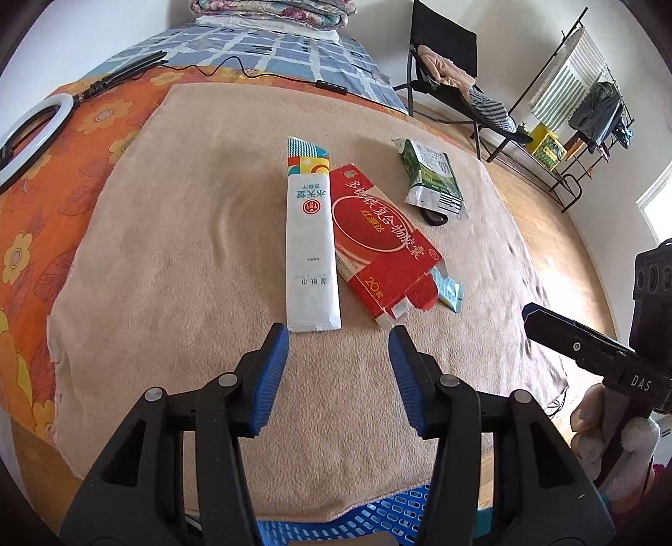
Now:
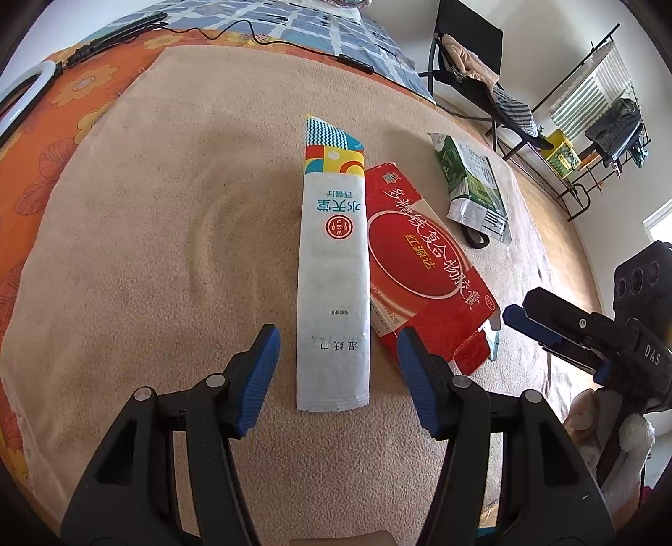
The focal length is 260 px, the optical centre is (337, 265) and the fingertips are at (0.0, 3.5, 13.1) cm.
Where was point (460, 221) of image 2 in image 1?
[417, 204]
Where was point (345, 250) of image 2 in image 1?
[316, 221]
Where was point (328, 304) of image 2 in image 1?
[306, 255]
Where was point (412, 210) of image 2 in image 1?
[366, 194]
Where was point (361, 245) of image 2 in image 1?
[327, 218]
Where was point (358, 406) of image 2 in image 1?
[332, 328]
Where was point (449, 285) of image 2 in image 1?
[396, 242]
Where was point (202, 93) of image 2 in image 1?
[209, 122]
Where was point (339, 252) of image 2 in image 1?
[312, 223]
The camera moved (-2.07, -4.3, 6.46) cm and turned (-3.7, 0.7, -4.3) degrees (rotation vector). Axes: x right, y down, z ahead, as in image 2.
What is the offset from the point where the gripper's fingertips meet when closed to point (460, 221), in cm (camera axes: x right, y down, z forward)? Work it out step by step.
Same point in image 1: (417, 204)
Lens distortion: too large to triangulate
Estimated depth ≈ 23.0 cm
Right of the camera ≈ 12.0 cm
Down from the camera ≈ -4.3 cm
Offset = (right, down, depth) - fingertips = (12.0, -4.3, 23.0) - (0.0, 3.5, 13.1) = (12.0, -7.8, 9.9) cm
Between the fingers? no
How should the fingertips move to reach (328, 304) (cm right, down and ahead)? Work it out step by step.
Same point in image 1: (306, 255)
Lens distortion: small
Without the rotation = (306, 255) rotated by (3.7, -0.7, 4.3) degrees = (304, 236)
Parallax in y = 236 - 304 = -68 px
Pixels from centre = 236 - 265 = -29 px
Depth = (focal length * move down - pixels from centre * move ahead) / parallax = (260 * (-4.3) - (-29) * 6.46) / (-68) = (-1118 - (-187.34)) / (-68) = -930.66 / (-68) = 13.7 cm
Right of the camera = (x - centre x) * depth / focal length = (328 - 337) * 13.7 / 260 = -0.5 cm
Down from the camera = (y - centre y) * depth / focal length = (304 - 265) * 13.7 / 260 = 2.1 cm
Offset = (right, down, depth) - fingertips = (-0.5, 2.1, 13.7) - (0.0, 3.5, 13.1) = (-0.5, -1.4, 0.6) cm
Between the fingers? maybe
